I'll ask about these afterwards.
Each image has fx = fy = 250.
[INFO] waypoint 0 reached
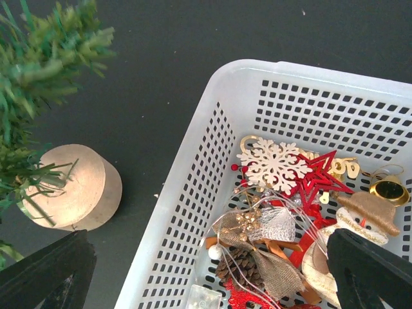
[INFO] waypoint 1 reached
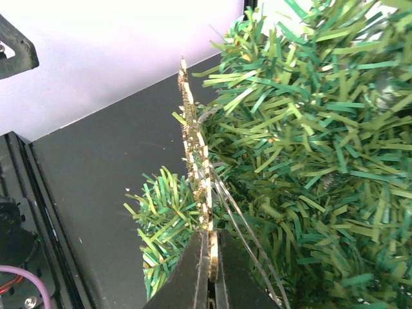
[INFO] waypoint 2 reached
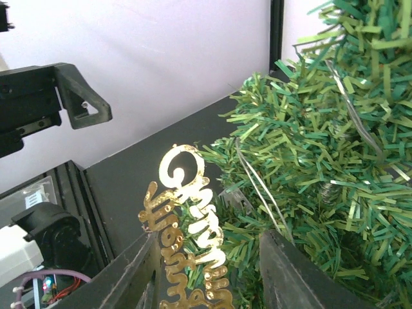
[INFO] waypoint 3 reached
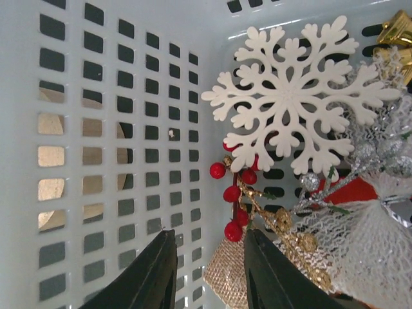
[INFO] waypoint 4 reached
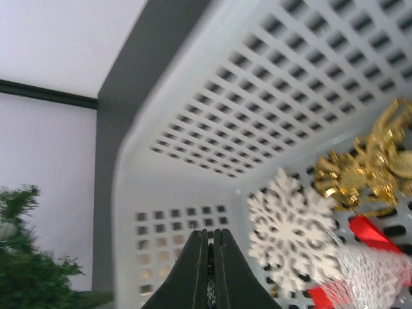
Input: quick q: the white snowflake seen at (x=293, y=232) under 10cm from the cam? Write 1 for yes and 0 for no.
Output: 0
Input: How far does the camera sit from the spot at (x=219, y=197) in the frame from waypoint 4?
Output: 20.8cm
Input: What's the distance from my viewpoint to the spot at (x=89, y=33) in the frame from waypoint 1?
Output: 55.5cm
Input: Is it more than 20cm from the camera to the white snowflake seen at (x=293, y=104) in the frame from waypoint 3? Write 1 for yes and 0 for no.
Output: 0
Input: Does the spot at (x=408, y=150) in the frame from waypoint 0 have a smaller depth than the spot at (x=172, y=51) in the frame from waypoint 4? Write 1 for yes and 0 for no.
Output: 1
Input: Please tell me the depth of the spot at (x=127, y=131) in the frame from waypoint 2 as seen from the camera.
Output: 74.2cm
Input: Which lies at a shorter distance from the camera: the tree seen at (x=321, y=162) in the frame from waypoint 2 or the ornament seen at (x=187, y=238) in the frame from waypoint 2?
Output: the tree
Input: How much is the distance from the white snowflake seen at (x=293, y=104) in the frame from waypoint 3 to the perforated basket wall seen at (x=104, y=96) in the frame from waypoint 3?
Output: 8.4cm
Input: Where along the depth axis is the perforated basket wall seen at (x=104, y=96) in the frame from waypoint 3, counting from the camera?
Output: 9.5cm
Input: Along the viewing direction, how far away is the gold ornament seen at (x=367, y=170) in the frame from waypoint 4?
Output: 14.0cm
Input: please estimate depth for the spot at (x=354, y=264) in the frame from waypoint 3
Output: 10.0cm
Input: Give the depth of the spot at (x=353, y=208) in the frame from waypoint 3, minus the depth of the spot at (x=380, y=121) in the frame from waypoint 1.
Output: 2.6cm
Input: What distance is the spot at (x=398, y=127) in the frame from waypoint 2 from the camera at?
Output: 10.8cm
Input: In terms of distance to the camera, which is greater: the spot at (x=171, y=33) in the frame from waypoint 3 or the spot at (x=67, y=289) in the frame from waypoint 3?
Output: the spot at (x=171, y=33) in the frame from waypoint 3
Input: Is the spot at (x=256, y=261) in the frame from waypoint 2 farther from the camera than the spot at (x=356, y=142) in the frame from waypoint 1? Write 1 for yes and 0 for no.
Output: 1
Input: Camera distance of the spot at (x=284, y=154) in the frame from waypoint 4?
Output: 18.0cm
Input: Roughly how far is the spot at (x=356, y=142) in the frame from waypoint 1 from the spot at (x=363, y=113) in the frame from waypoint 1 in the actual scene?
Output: 1.1cm
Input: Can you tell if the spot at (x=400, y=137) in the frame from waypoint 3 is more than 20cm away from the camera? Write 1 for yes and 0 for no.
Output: 0
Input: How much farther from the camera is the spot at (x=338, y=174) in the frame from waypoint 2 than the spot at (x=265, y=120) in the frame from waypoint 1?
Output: 3.2cm
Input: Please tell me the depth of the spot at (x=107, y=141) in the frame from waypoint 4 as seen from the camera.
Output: 66.4cm
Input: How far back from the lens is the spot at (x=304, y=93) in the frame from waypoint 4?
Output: 13.8cm
